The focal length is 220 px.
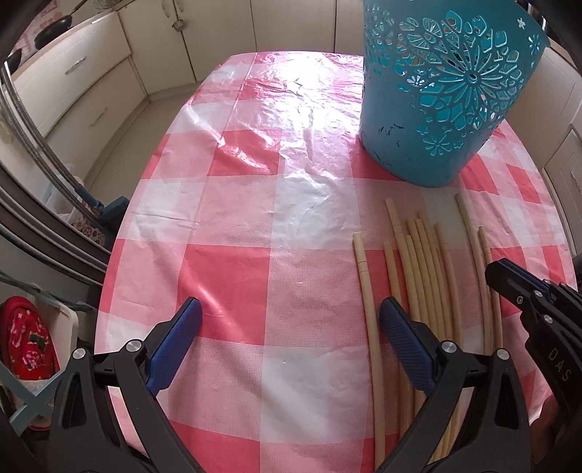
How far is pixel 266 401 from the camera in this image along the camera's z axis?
9.1 centimetres

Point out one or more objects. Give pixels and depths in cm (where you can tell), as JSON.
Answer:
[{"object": "red bag", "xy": [25, 338]}, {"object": "pink checked tablecloth", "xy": [254, 218], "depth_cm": 14.1}, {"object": "teal cut-out basket", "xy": [436, 91], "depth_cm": 8.2}]

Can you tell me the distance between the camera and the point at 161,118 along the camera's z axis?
0.938 m

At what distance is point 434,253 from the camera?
0.125 metres

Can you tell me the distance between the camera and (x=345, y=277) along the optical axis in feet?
0.401

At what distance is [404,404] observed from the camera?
3.32 inches

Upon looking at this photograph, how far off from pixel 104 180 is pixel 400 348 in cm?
121.4

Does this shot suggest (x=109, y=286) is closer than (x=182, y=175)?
Yes

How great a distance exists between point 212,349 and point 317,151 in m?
0.156

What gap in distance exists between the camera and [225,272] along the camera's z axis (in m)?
0.125

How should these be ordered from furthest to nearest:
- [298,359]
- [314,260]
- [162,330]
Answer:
[314,260] > [298,359] > [162,330]

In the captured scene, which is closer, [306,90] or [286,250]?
[286,250]

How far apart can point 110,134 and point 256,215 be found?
1.258m

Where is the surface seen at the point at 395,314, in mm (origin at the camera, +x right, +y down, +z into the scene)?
(50, 37, 93)

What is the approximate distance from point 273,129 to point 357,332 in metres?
0.170

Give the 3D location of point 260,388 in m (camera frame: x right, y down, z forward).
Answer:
(-0.015, 0.078, 0.095)

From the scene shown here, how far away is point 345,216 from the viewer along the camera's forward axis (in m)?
0.140

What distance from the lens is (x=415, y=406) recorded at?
82mm
